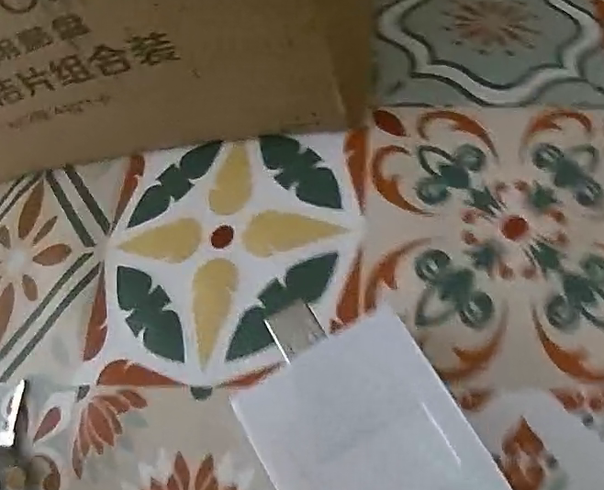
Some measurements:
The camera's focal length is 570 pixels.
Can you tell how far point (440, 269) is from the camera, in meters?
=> The depth is 0.157 meters.
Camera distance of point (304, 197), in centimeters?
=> It's 18.1 centimeters away.
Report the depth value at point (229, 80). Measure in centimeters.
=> About 17.2 centimeters from the camera.
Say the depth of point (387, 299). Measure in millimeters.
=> The depth is 157 millimeters.
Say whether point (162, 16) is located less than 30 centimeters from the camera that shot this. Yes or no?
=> yes
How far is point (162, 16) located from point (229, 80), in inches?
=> About 1.3 inches, straight-line.
